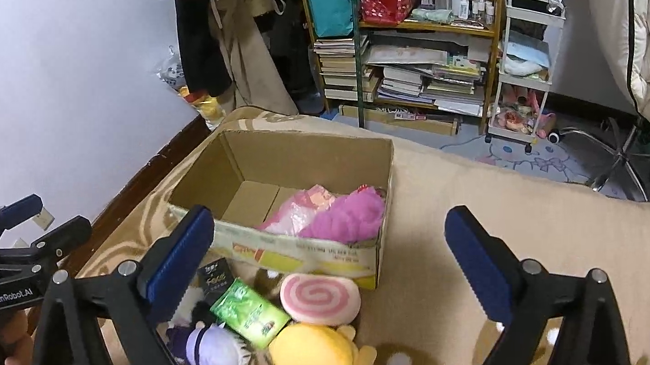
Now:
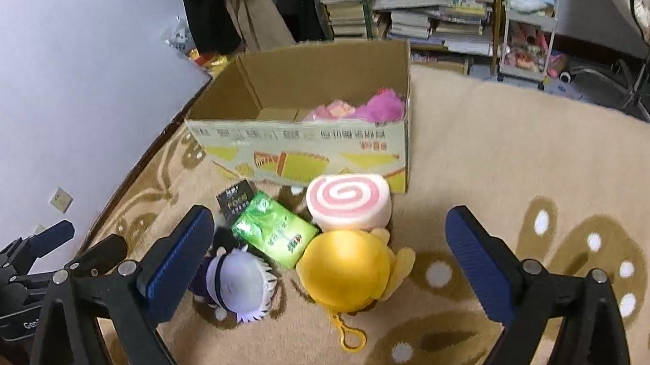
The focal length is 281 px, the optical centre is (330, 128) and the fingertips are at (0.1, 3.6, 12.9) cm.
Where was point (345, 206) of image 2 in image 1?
[315, 307]
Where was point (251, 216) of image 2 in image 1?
[228, 301]
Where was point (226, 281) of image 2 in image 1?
[204, 353]
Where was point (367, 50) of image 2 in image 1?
[351, 146]
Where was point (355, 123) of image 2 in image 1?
[330, 243]
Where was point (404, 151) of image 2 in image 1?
[375, 264]
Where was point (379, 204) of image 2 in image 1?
[347, 308]
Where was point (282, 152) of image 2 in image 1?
[259, 249]
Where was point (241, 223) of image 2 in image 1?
[218, 306]
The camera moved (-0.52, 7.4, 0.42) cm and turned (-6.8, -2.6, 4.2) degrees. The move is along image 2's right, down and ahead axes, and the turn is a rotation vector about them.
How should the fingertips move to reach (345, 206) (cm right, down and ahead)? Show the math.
Match in image 1: (315, 307)
Lens distortion: too large to triangulate
Depth ≈ 24.9 cm
Right of the camera ≈ 1.4 cm
Down from the camera ≈ 7.1 cm
Offset = (right, down, depth) − fingertips = (1.4, 7.1, 24.9) − (0.1, 3.6, 12.9) = (1.3, 3.5, 12.0) cm
Would closing now pinch that exact spot? no
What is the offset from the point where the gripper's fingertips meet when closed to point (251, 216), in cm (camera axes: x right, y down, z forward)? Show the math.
Match in image 1: (228, 301)
Lens distortion: too large to triangulate
Depth ≈ 26.7 cm
Right of the camera ≈ -8.0 cm
Down from the camera ≈ 8.9 cm
Offset = (right, down, depth) − fingertips = (-8.0, 8.9, 26.7) − (0.1, 3.6, 12.9) = (-8.1, 5.3, 13.8) cm
Would closing now pinch that exact spot? no
